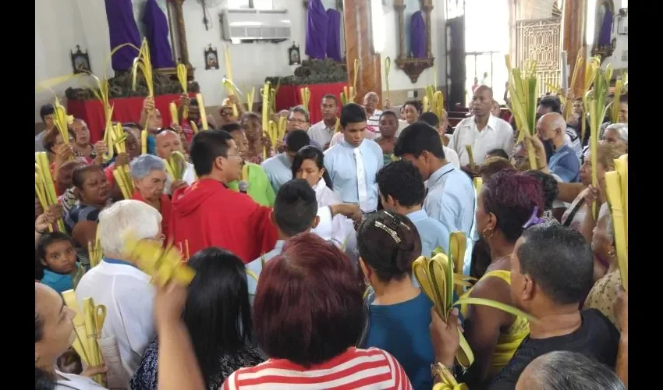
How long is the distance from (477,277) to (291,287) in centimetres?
145

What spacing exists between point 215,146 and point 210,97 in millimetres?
7714

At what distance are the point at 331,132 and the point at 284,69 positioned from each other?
611 cm

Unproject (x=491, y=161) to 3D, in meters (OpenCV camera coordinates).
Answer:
(0.87, -0.18, 2.65)

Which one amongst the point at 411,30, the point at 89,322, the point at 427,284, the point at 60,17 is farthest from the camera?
the point at 411,30

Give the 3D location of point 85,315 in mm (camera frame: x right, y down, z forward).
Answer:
(-827, 405, 1644)

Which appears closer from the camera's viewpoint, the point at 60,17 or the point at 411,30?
the point at 60,17

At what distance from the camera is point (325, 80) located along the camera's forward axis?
10188 mm

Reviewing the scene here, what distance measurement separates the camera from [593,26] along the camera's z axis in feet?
35.4

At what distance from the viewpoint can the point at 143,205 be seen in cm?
193

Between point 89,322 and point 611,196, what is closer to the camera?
point 611,196

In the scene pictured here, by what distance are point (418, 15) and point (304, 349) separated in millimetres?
11770

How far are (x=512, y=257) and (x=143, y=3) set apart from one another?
9.03 metres

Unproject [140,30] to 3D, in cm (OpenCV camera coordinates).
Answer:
(-339, -292, 867)

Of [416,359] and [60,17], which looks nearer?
[416,359]

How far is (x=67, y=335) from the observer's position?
4.14 feet

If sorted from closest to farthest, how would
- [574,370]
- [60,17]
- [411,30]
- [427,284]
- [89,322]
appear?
1. [574,370]
2. [427,284]
3. [89,322]
4. [60,17]
5. [411,30]

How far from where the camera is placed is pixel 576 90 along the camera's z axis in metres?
6.59

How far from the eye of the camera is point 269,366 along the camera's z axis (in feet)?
3.58

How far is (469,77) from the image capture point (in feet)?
41.1

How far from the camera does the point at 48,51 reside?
7844 mm

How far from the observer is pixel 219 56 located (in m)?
9.89

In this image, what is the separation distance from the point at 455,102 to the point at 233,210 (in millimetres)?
11100
